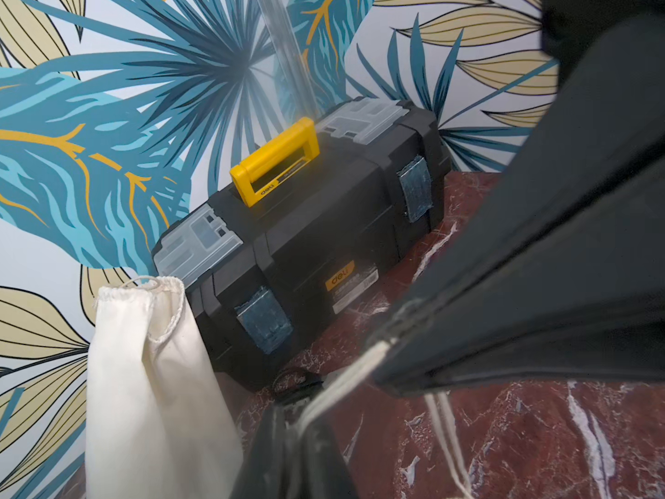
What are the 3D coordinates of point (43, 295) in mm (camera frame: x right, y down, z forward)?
(-380, 57, 358)

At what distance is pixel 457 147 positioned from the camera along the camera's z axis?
64.6 centimetres

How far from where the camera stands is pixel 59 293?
1.223 ft

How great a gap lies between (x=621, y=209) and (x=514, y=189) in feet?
0.050

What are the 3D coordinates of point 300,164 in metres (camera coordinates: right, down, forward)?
(-0.046, -0.109, 0.418)

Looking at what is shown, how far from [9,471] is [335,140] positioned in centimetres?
59.5

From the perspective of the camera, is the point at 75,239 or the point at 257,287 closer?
the point at 257,287

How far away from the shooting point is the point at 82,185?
380 mm

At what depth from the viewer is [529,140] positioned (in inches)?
2.64

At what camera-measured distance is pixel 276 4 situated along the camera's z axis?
23.04 inches

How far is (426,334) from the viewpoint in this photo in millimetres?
70

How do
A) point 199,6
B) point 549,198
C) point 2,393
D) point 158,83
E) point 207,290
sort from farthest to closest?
point 199,6 > point 158,83 > point 2,393 > point 207,290 > point 549,198

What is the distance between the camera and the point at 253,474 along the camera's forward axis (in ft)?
0.216

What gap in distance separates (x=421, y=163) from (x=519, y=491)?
331mm

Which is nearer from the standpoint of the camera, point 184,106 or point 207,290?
point 207,290

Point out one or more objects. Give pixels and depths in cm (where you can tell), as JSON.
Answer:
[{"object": "toolbox", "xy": [304, 255], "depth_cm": 36.3}, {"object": "cord", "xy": [343, 379]}]

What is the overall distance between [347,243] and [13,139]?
42.0cm

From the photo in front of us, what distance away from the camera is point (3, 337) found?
1.080 feet
